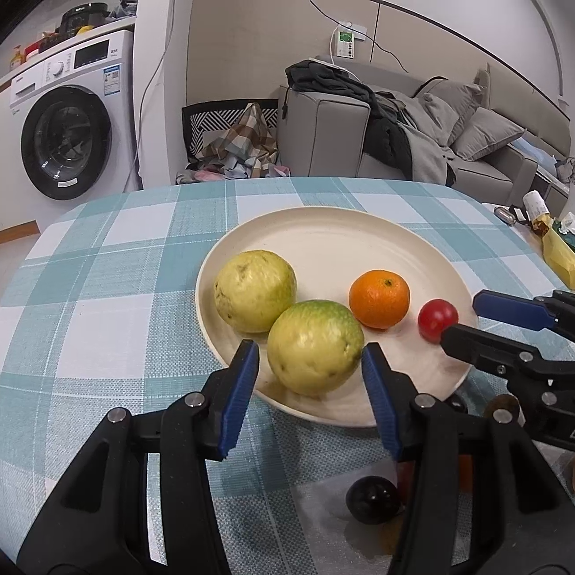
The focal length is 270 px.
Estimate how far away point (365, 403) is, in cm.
13.7
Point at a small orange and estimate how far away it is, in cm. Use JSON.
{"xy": [379, 296], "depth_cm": 16.1}
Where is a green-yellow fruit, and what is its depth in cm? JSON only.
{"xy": [256, 286], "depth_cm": 14.1}
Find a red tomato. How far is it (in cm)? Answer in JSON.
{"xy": [438, 314], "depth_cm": 15.8}
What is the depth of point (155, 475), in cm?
9.4
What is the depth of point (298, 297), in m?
0.195
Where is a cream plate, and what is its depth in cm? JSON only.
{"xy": [330, 246], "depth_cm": 23.7}
